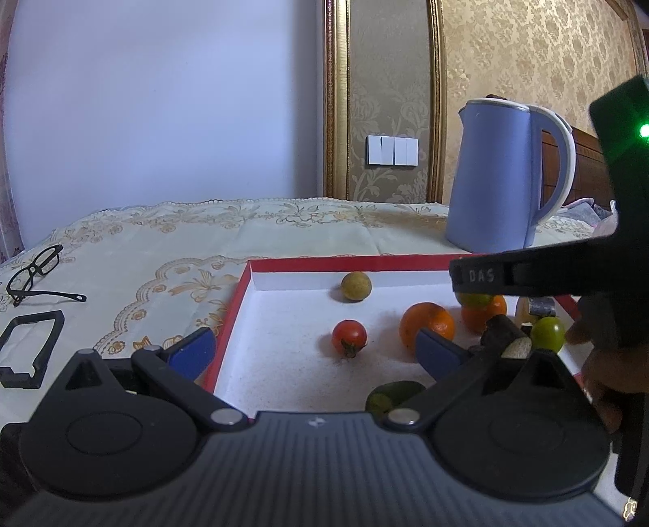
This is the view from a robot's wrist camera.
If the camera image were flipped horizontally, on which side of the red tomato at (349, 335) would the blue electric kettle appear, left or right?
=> left
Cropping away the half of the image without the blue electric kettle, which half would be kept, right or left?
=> right
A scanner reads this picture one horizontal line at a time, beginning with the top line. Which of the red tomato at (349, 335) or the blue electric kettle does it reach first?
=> the blue electric kettle
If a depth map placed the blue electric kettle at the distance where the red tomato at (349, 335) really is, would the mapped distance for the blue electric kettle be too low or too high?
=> too low
